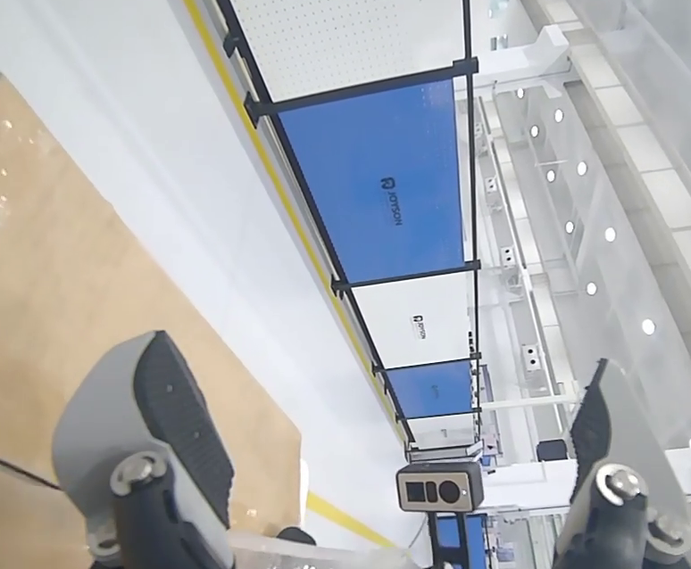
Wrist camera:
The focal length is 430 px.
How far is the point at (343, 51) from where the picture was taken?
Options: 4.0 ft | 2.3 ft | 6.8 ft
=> 6.8 ft
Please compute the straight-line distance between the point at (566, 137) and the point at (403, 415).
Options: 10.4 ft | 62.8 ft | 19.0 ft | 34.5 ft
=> 19.0 ft
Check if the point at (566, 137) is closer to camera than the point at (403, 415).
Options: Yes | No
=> No
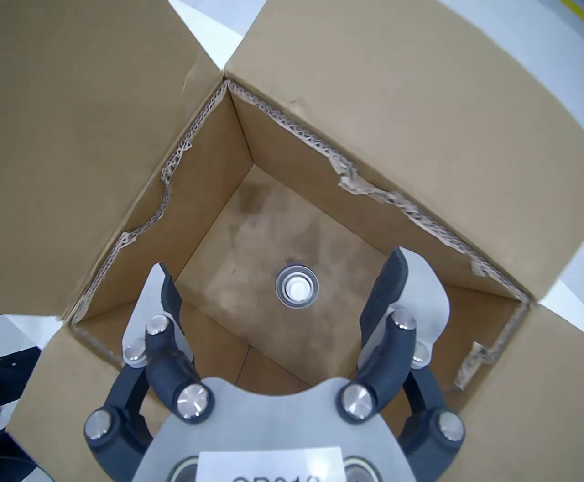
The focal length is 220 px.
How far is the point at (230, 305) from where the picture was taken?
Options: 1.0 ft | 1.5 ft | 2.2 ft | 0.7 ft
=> 1.0 ft
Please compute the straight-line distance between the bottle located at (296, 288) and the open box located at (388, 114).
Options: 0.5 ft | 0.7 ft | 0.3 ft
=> 0.7 ft
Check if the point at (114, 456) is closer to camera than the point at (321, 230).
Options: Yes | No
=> Yes
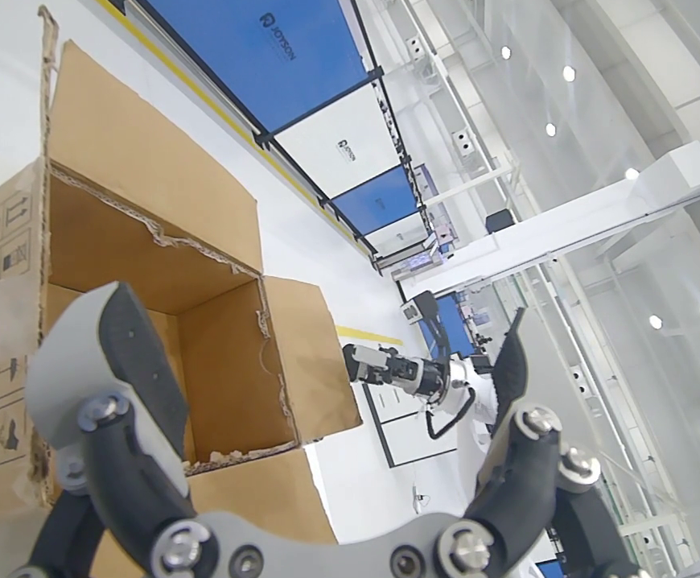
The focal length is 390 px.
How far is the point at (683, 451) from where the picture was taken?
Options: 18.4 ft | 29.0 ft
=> 18.4 ft
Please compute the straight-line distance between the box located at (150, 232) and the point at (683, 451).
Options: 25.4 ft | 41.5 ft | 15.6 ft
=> 25.4 ft
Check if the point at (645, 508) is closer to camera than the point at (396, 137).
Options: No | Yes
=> No
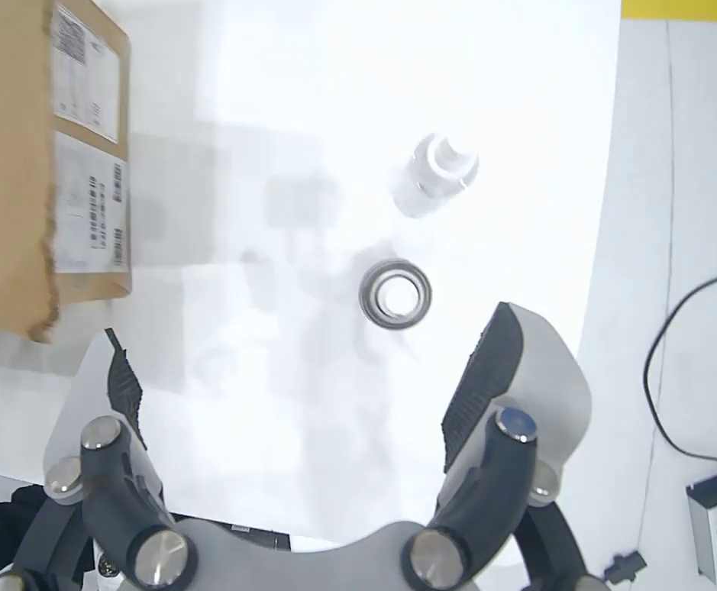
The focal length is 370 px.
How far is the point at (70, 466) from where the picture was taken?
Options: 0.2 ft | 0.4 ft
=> 0.2 ft
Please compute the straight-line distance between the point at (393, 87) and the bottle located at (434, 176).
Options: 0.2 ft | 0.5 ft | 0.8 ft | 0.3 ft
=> 0.5 ft
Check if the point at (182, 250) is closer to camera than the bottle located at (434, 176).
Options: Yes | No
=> No
